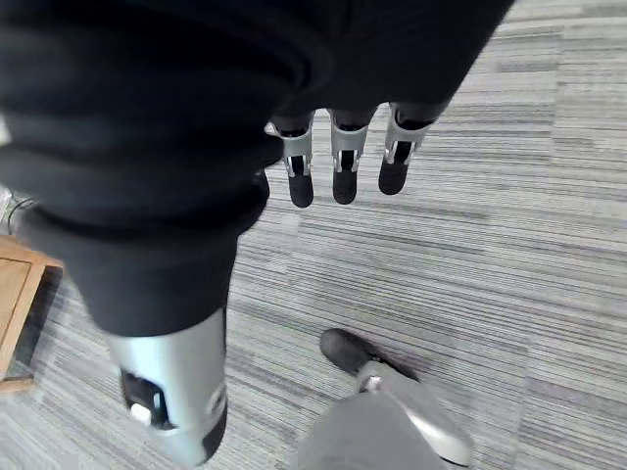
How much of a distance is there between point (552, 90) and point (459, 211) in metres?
0.26

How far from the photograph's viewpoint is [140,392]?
6.8 cm

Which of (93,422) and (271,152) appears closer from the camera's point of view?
(271,152)

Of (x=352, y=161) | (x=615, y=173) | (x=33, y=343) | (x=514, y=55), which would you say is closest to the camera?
(x=352, y=161)

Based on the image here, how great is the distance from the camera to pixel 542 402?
445 mm

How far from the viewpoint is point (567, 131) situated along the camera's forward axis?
0.51 m

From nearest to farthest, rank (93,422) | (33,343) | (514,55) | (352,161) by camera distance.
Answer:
(352,161) → (514,55) → (93,422) → (33,343)

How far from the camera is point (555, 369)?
448mm

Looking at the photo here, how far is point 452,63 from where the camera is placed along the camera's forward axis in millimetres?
77

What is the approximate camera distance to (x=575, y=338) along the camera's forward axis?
17.63 inches

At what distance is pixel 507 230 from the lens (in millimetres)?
510

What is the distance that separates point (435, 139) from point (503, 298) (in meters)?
0.31

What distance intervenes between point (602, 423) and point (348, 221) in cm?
47.8

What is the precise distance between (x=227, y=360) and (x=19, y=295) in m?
0.61

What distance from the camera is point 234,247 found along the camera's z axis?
0.07 meters

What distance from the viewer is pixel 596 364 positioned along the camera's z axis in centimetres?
43.3

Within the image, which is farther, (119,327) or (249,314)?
(249,314)

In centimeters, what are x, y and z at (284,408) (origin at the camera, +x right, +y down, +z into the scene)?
(-2.6, 29.5, 57.6)

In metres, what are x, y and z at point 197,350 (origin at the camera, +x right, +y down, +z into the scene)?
(-0.023, 0.022, 0.069)

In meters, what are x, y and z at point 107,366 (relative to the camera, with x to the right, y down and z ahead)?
(-0.480, 0.293, 0.778)

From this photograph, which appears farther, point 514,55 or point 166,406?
point 514,55

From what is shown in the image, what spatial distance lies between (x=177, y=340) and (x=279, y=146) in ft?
0.15

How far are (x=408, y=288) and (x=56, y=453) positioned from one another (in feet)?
3.15
